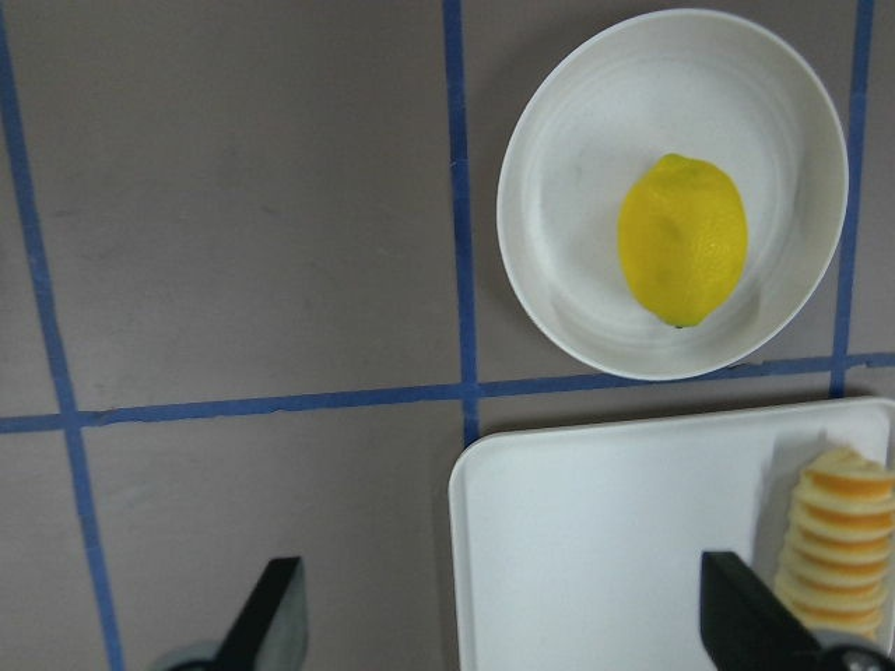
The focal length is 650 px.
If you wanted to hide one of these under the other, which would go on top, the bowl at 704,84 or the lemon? the bowl
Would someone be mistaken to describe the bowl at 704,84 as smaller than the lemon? yes
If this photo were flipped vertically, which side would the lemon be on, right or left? right
